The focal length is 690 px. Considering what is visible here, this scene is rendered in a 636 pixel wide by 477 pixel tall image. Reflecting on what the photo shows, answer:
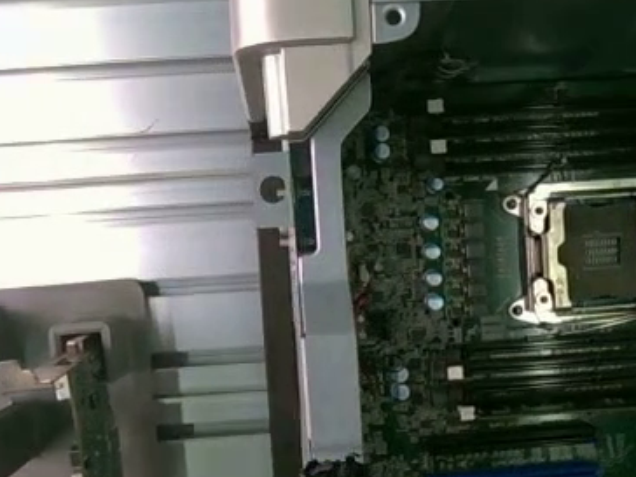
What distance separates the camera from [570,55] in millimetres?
337

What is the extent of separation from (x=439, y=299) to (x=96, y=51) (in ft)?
0.74

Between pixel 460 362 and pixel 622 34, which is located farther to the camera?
pixel 460 362

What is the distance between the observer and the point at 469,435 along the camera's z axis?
358 mm

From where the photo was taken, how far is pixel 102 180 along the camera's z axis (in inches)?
14.71

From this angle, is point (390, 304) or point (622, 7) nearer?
point (622, 7)

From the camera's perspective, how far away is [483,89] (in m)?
0.36

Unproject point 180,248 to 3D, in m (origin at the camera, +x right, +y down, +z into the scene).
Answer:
(-0.075, 0.006, 0.374)

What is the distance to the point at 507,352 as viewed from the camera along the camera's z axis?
36.1 cm

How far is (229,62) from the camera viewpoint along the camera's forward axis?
1.243ft

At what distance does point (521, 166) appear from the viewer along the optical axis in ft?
1.20

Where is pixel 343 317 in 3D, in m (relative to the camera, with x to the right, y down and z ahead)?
(0.008, 0.025, 0.213)

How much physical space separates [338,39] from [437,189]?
15.8 centimetres

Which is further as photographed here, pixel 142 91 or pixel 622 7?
pixel 142 91

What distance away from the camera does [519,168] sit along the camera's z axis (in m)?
0.36

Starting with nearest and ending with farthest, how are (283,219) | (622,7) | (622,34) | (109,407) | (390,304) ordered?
(283,219)
(622,7)
(622,34)
(109,407)
(390,304)

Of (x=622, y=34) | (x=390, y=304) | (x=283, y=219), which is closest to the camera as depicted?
(x=283, y=219)

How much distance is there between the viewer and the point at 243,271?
1.231 ft

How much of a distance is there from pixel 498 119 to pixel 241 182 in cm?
13.9

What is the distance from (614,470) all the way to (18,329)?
1.081 ft

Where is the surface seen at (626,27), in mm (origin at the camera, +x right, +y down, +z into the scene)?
(125, -85, 287)

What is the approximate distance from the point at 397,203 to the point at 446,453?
5.27 inches

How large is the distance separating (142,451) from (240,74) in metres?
0.22
